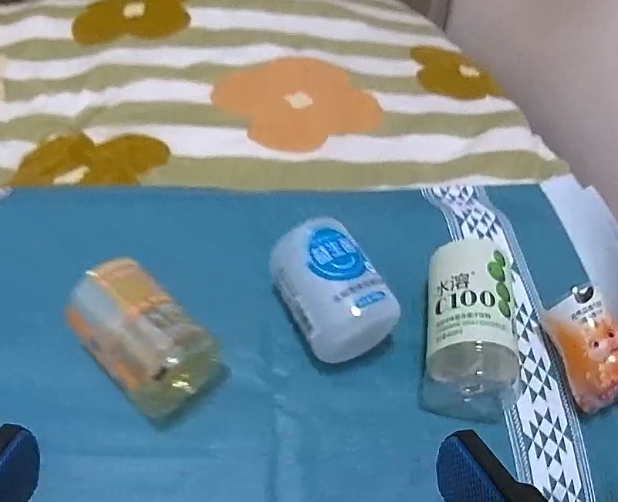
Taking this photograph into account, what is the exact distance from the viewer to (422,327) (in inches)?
13.29

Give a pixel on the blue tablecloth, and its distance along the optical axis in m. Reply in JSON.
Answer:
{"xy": [244, 479], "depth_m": 0.249}

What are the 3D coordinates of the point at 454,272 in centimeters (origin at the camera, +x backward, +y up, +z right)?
(-30.7, -1.3, 9.7)

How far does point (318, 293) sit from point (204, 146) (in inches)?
19.25

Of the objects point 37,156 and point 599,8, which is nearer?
point 37,156

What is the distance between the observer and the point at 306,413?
282 millimetres

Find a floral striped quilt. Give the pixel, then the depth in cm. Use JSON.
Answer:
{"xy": [166, 77], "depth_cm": 78.8}

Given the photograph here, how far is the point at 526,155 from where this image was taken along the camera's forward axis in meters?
0.75

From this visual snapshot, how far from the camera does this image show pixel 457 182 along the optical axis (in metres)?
0.71

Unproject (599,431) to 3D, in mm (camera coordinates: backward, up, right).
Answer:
(-305, -132, 236)

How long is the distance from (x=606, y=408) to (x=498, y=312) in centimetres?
15.9

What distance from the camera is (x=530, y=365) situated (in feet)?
1.09

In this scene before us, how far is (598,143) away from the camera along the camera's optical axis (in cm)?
85.7

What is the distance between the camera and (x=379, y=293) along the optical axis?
27.7cm

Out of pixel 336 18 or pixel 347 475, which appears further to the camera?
pixel 336 18

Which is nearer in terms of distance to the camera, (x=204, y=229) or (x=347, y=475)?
(x=347, y=475)

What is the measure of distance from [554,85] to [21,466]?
1169mm

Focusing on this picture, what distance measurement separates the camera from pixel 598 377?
285mm

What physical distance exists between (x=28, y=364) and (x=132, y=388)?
9.4 centimetres
